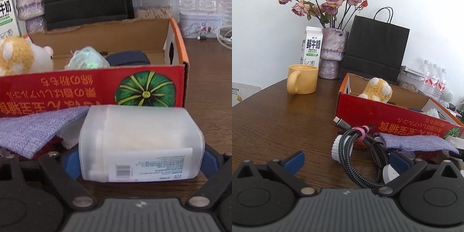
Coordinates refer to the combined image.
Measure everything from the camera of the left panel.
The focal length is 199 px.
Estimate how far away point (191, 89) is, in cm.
27.3
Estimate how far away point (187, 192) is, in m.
0.143
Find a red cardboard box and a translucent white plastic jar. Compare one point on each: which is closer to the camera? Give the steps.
Red cardboard box: at (62, 91), depth ≈ 19.6 cm
Translucent white plastic jar: at (142, 141), depth ≈ 11.2 cm
Comparison: 11.2 < 19.6
Answer: translucent white plastic jar
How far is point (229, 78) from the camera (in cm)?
29.5
